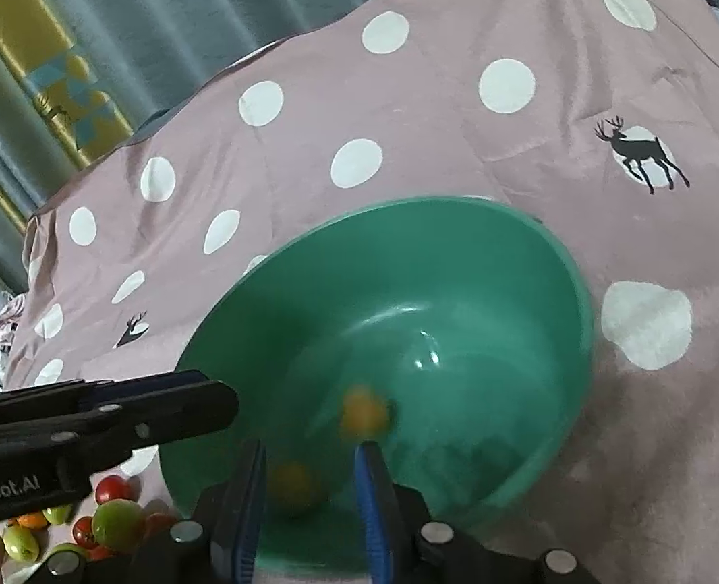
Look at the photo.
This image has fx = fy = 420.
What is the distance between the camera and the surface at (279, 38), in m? 0.853 m
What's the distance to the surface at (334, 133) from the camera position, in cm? 50.9 cm
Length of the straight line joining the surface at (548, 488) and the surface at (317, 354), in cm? 17.3 cm
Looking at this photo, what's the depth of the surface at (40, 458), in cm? 7.3 cm
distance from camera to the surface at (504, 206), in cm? 20.2 cm
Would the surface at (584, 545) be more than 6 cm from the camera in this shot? Yes
